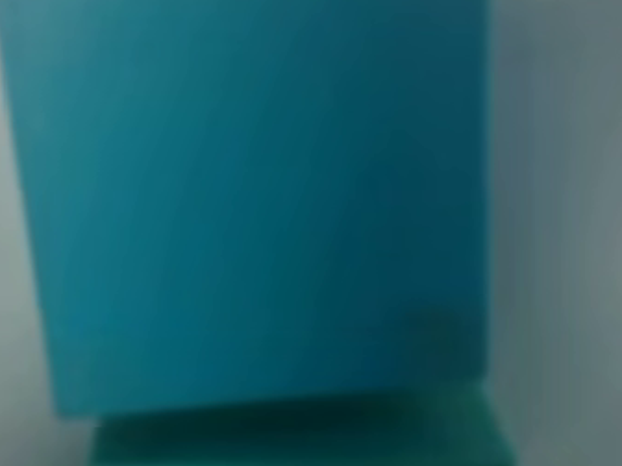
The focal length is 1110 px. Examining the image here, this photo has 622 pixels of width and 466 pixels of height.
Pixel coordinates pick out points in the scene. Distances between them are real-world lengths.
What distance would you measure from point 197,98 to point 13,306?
0.055 m

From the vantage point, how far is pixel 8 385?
0.445 ft

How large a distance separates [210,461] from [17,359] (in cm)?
3.9

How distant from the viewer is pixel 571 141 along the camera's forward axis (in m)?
0.138

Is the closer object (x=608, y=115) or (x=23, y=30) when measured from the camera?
(x=23, y=30)

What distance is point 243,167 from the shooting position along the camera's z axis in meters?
0.091

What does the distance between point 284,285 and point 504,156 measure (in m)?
0.051

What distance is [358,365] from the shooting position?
0.096m

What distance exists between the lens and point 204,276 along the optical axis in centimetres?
9.3

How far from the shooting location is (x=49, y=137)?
0.089 m

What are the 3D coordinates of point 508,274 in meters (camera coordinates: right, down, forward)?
(0.024, 0.005, 0.140)

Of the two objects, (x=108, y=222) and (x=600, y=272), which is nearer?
(x=108, y=222)

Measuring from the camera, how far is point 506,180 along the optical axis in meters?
0.137

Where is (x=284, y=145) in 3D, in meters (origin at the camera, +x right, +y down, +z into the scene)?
(-0.002, -0.007, 0.091)

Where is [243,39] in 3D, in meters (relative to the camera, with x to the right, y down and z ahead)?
(-0.005, -0.015, 0.088)

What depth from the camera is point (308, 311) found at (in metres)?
0.095

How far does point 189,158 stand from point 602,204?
0.069 m

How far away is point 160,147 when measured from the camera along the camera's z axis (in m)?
0.090

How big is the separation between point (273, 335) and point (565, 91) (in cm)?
5.8

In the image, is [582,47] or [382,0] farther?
[582,47]

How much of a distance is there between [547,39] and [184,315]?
2.43 inches
